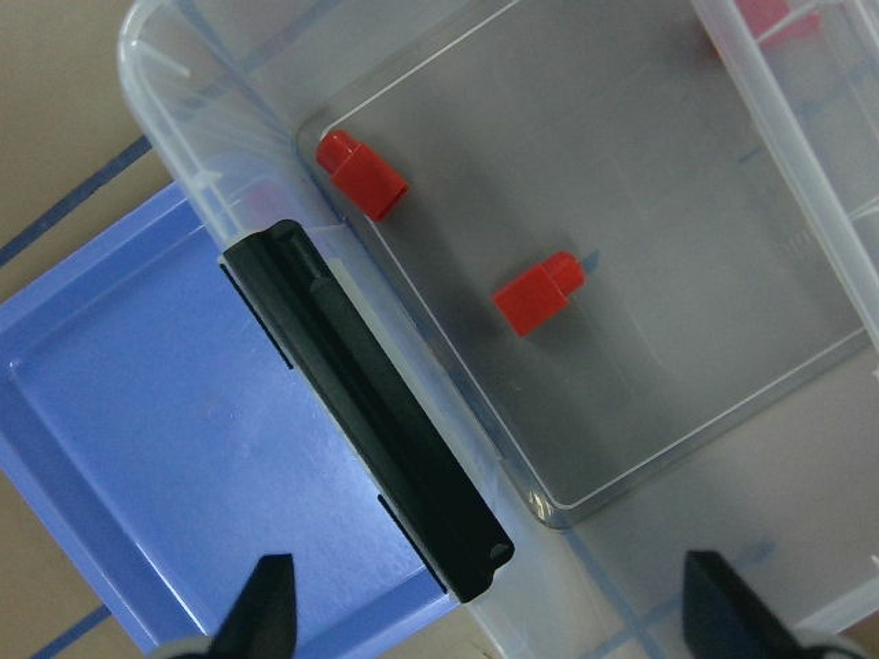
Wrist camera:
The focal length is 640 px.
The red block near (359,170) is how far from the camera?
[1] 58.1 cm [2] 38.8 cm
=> [2]
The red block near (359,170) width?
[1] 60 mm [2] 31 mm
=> [2]
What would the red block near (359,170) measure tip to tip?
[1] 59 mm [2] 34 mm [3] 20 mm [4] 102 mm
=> [1]
